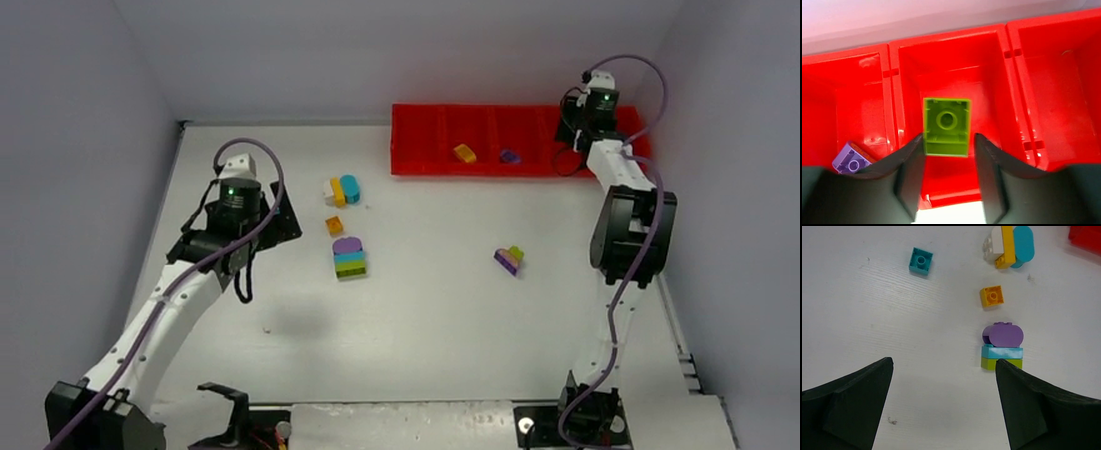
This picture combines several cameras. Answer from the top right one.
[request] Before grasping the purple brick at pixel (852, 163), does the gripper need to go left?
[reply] yep
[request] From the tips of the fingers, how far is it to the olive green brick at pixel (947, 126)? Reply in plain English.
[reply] The distance from the fingertips to the olive green brick at pixel (947, 126) is 1.0 cm.
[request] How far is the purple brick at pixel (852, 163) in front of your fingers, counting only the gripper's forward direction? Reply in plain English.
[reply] Only counting the approach direction, the purple brick at pixel (852, 163) is forward of the fingertip plane by 1.5 cm.
